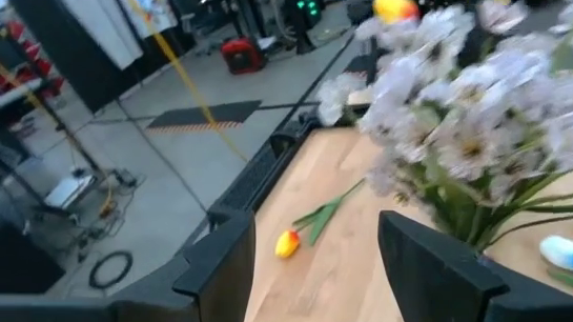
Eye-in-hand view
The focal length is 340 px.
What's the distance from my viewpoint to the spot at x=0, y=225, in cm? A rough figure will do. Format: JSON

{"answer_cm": 205}

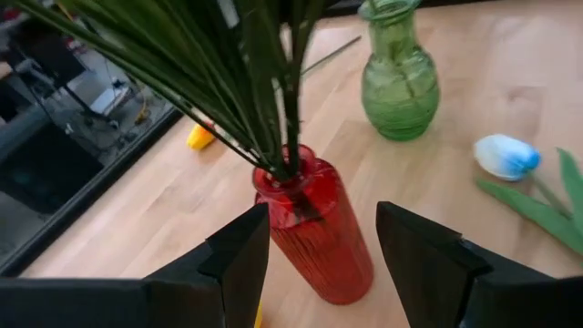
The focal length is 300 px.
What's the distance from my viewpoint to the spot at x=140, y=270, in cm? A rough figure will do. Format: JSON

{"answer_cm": 32}

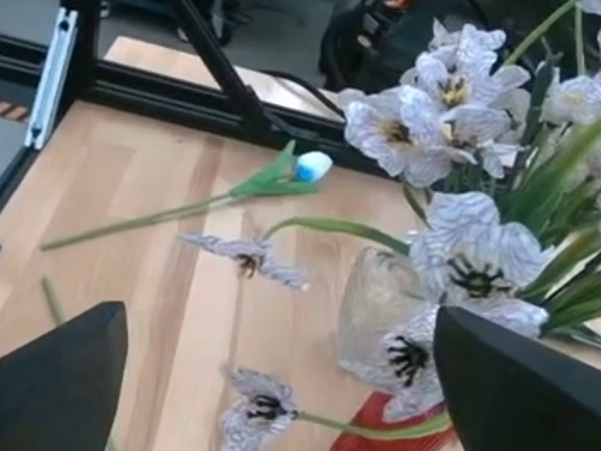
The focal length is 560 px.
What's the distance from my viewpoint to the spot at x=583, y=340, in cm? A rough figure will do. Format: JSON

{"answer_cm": 58}

